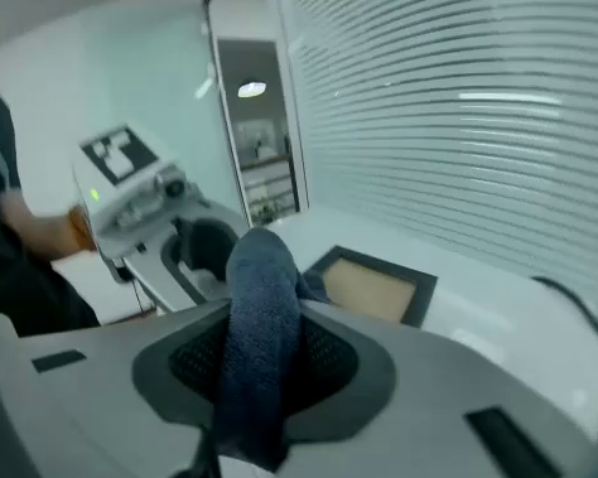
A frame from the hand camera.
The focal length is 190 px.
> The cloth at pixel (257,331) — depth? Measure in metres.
About 0.076 metres
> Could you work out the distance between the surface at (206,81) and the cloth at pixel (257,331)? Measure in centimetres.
About 165.4 centimetres
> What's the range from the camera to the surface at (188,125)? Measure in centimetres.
About 106.6 centimetres
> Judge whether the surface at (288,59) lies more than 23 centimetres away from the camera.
Yes
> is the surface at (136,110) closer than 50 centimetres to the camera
No
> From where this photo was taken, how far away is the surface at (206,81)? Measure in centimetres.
About 100.8 centimetres
